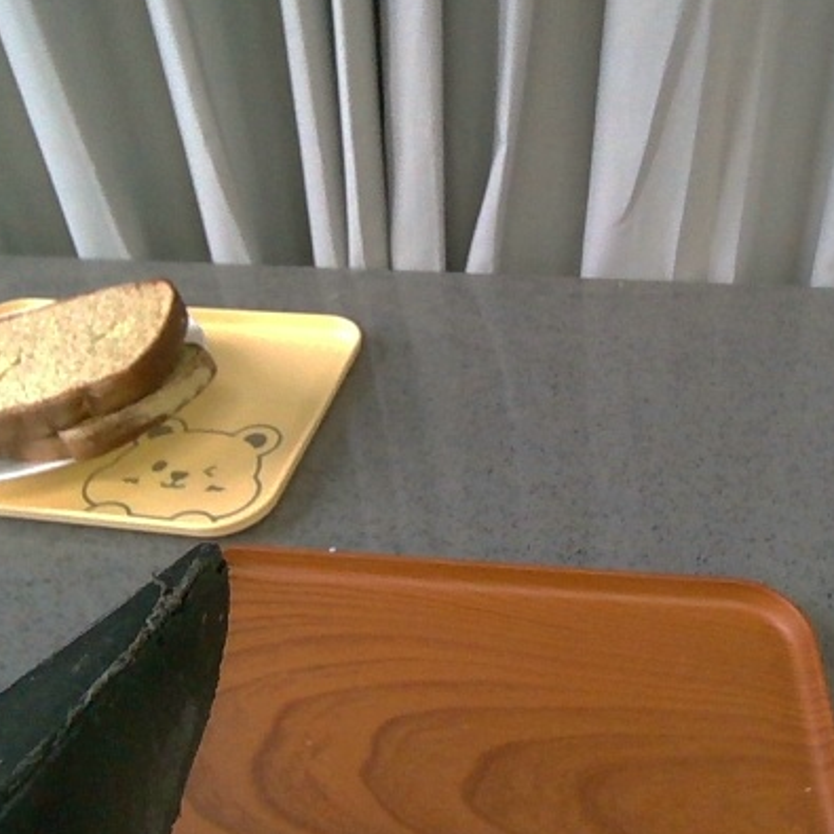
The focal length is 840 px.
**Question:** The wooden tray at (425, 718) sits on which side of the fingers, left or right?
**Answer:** left

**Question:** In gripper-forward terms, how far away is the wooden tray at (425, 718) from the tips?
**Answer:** 0.157 meters

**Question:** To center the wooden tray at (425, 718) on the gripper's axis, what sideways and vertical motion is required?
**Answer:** left by 0.042 meters; down by 0.227 meters

